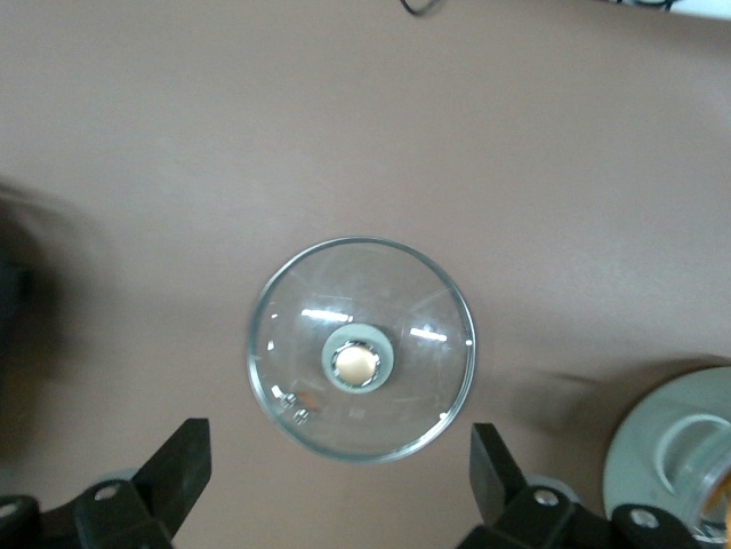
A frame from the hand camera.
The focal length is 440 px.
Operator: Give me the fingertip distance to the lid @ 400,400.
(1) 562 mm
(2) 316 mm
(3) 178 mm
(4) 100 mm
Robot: (2)
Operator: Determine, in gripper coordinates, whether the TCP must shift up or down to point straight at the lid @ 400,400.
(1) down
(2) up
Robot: (1)
